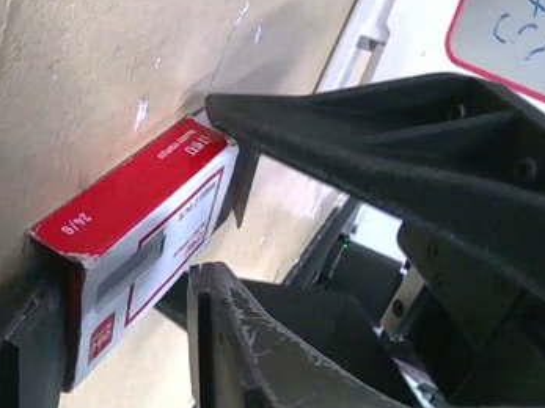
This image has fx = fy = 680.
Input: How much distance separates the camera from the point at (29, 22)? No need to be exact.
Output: Approx. 4 in
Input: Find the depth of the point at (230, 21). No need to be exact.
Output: Approx. 7 in
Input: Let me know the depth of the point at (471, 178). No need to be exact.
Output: Approx. 6 in
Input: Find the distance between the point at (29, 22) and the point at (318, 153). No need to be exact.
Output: Approx. 3 in
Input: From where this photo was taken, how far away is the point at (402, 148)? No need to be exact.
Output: Approx. 7 in
